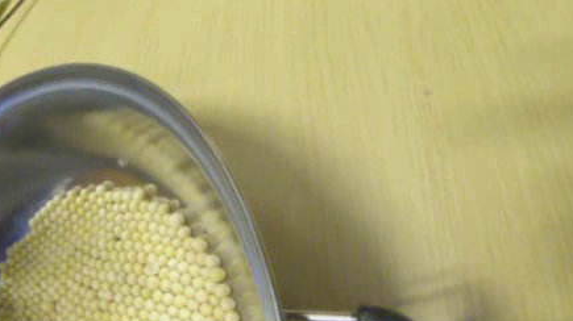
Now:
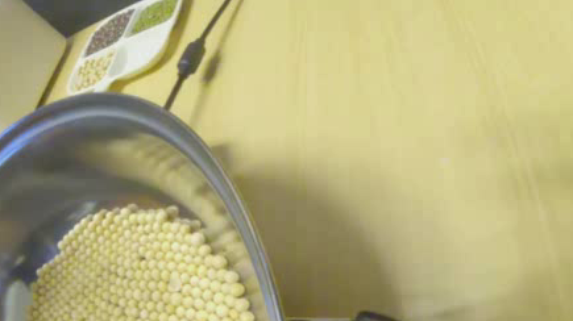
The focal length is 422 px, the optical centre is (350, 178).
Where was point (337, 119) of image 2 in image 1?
hidden
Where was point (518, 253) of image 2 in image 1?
[86, 271]
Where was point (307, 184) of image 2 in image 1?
out of view
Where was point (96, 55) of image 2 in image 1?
out of view
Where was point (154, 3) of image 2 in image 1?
out of view
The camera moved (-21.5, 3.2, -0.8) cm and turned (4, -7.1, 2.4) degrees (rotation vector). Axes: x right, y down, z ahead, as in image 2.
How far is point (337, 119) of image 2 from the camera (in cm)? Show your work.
Same point in image 1: hidden, so can't triangulate
Depth ≈ 30.1 cm
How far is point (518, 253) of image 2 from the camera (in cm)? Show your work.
Same point in image 1: (86, 271)
Lens distortion: too large to triangulate
Depth ≈ 22.1 cm
